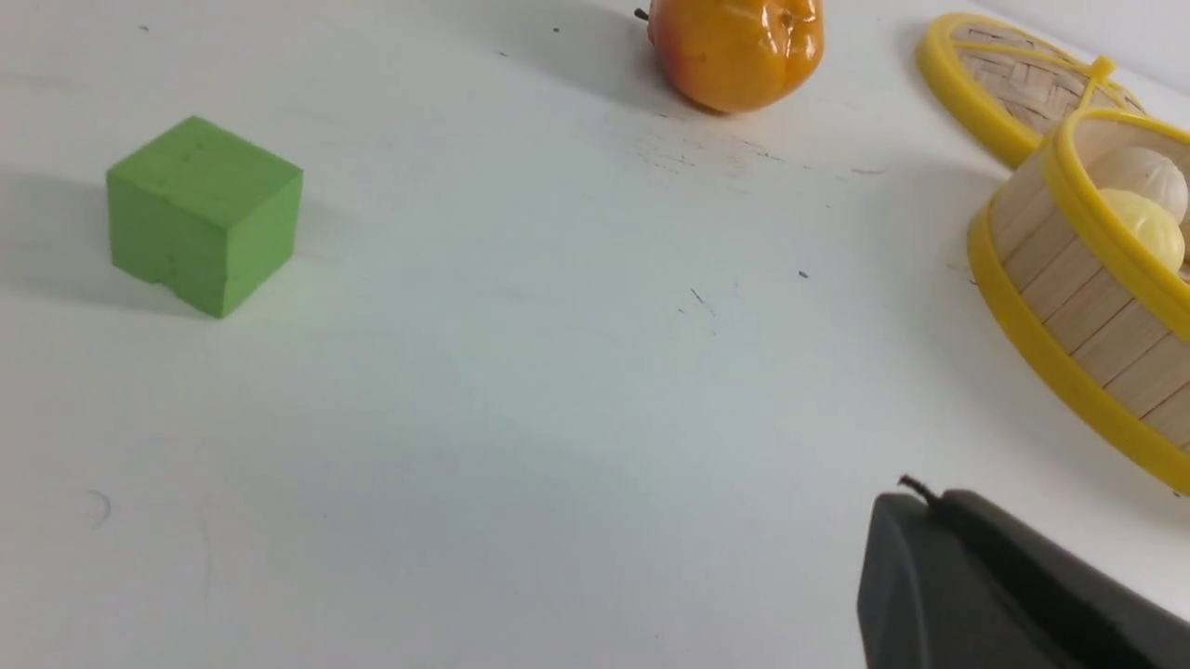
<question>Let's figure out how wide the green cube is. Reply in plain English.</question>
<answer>About 5.1cm.</answer>
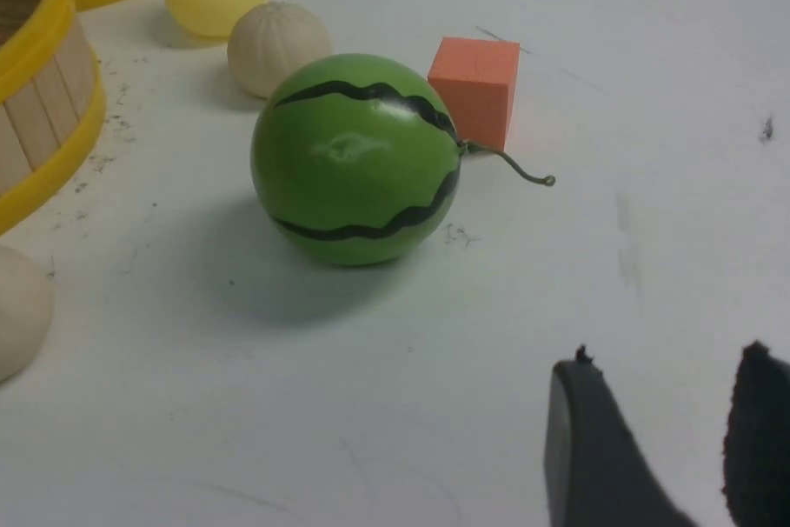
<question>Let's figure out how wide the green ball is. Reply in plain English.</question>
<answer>About 6.9cm.</answer>
